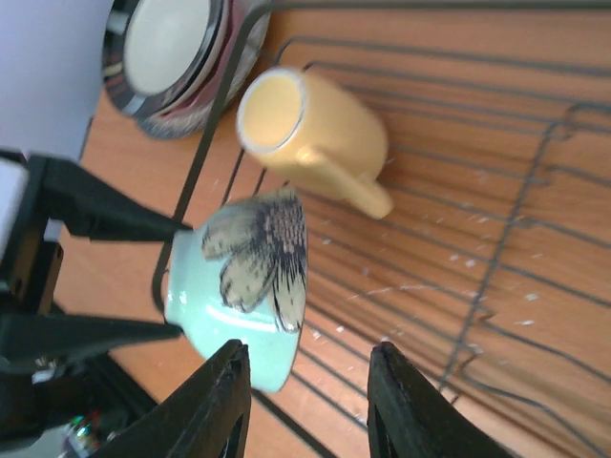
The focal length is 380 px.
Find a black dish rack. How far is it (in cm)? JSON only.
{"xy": [578, 114], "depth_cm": 25.3}
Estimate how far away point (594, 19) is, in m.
0.255
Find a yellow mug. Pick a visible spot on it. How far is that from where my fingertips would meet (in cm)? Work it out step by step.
Where the fingertips would meet: pixel (310, 354), depth ≈ 9.6 cm
Yellow mug: pixel (304, 128), depth ≈ 22.5 cm
Forward = object depth - fingertip depth = 22.5 - 9.6 = 12.9 cm
Right of the fingertips ≈ -0.2 cm
Down from the fingertips ≈ -9.2 cm
Straight-line distance = √(forward² + right² + down²) = √(12.9² + (-0.2)² + (-9.2)²) = 15.8 cm
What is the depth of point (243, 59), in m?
0.404
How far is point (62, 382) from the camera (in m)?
0.480
